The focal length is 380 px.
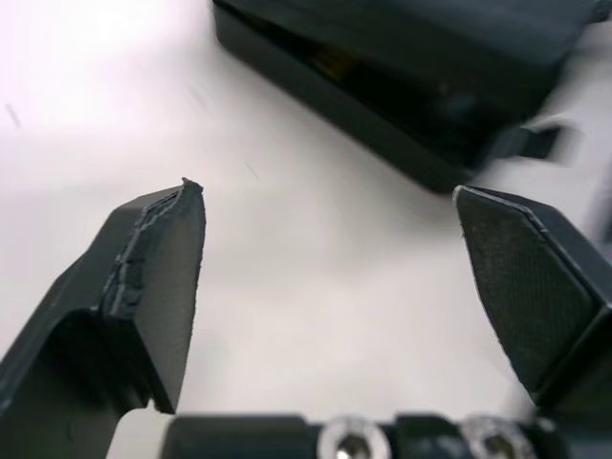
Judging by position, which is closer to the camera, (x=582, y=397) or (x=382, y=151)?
(x=582, y=397)

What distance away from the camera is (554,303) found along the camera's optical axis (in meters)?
0.062

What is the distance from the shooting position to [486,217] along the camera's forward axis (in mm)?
84

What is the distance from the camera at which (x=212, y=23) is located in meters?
0.248

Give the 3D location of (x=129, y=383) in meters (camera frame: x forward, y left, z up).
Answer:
(0.062, 0.029, -0.026)

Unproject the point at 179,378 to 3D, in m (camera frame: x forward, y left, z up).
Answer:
(0.071, 0.024, -0.028)

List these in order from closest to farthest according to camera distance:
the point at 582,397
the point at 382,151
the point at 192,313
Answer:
the point at 582,397 → the point at 192,313 → the point at 382,151

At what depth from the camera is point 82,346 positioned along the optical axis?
0.055 meters

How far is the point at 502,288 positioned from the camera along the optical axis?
0.078 metres

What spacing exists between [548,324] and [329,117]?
0.176 meters

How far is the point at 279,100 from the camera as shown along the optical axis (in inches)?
8.71

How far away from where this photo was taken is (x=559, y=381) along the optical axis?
0.062 meters

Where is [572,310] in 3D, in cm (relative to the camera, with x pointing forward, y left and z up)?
(5.9, -4.2, -1.3)

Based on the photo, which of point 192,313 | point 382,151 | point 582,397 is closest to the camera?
point 582,397

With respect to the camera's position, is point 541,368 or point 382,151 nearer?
point 541,368

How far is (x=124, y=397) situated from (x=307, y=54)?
0.204 m

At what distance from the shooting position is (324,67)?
215 mm

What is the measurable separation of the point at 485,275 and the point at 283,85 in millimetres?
179

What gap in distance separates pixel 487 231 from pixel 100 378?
0.263 feet

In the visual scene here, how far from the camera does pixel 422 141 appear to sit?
0.193 m

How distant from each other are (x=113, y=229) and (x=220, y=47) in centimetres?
20.8
